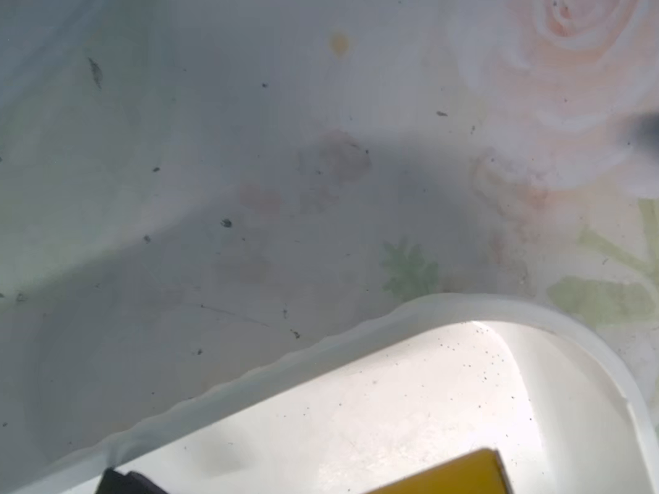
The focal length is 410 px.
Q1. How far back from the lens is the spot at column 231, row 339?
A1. The spot at column 231, row 339 sits about 17.2 cm away.

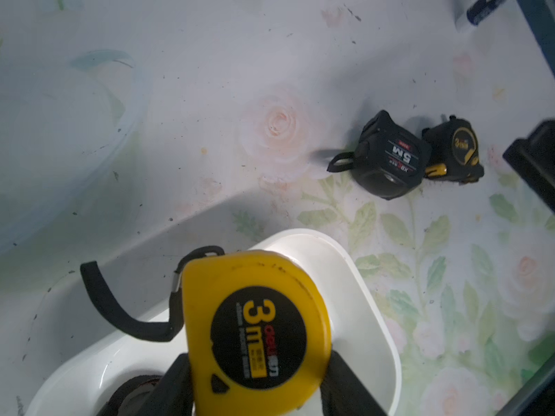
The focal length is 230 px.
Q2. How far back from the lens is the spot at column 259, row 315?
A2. The spot at column 259, row 315 sits about 7.6 cm away.

